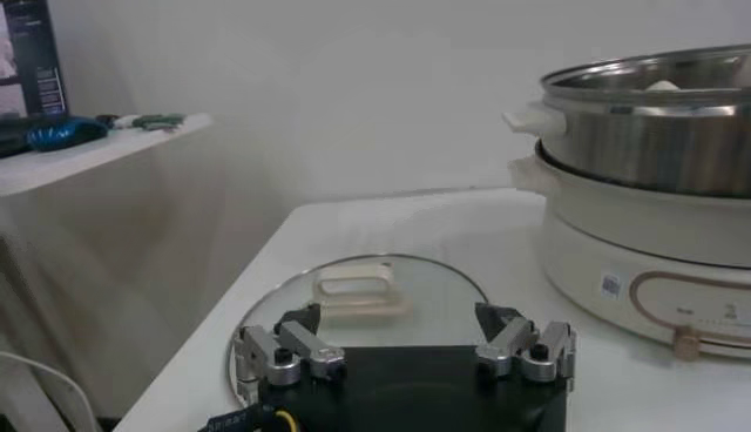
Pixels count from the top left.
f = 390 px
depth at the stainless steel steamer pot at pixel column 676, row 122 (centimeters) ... 25.8
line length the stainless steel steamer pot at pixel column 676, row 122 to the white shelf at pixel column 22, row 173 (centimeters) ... 55.8
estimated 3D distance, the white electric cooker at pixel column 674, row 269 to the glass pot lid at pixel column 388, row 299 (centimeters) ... 24.6
